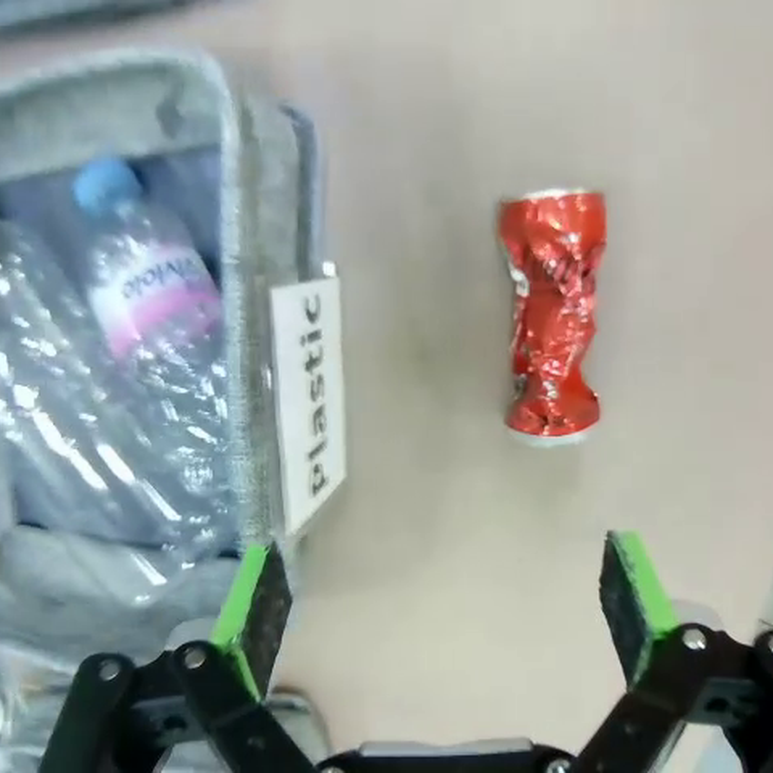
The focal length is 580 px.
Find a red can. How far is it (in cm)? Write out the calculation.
Position in the image: (549, 229)
Edge pixels: (552, 190), (552, 443)
Size in the image = 443 − 190 = 253 px
Physical size ≈ 11.7 cm
Distance from the camera = focal length × physical size ÷ size in the image = 580 × 11.7 ÷ 253 = 26.8 cm
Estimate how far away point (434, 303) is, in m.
0.299
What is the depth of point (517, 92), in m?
0.273
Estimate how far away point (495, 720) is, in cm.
38.1
